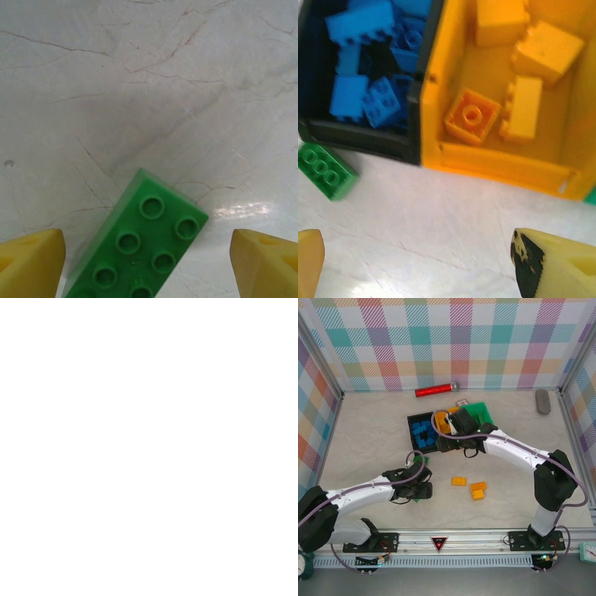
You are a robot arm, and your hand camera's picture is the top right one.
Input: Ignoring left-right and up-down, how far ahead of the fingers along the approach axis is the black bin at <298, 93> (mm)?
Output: approx. 137 mm
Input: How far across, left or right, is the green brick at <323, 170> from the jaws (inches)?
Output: left: 3.5 in
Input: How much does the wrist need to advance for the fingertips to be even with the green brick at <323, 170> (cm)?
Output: approx. 13.4 cm
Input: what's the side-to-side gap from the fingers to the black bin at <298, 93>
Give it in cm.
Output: left: 10.0 cm
